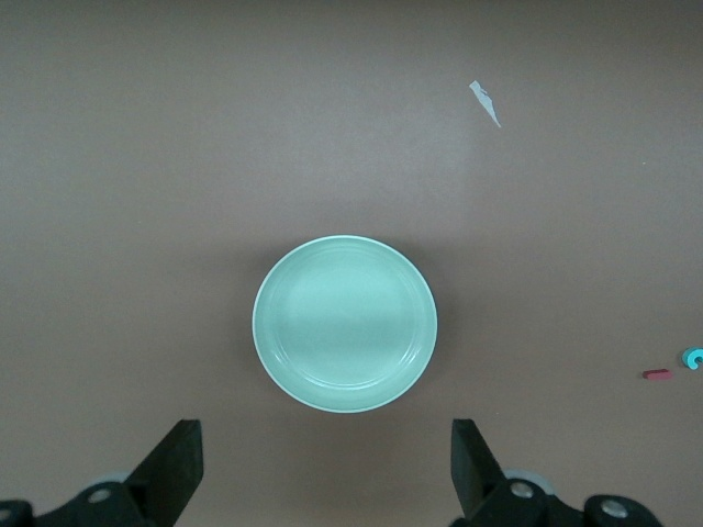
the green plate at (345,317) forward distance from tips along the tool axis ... 0.312 m.
